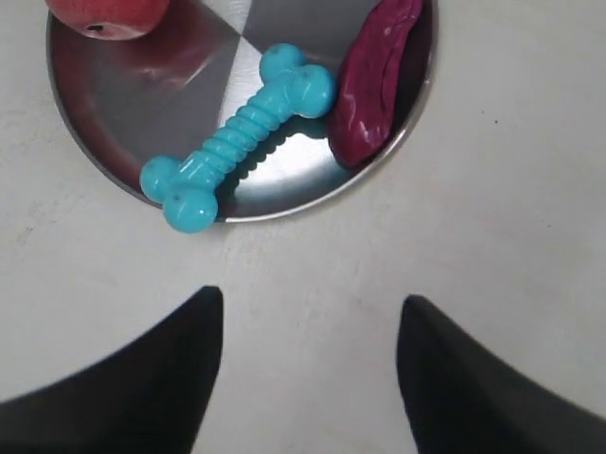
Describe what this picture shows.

A shiny round metal dish on a pale surface holds a turquoise bone-shaped toy, a purple elongated item and a red round fruit-like object, with two dark gripper fingers in the foreground.

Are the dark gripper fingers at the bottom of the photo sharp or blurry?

Somewhat blurry

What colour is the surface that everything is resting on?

Off-white

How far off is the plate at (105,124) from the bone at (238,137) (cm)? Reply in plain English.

My estimate is 10.2 cm.

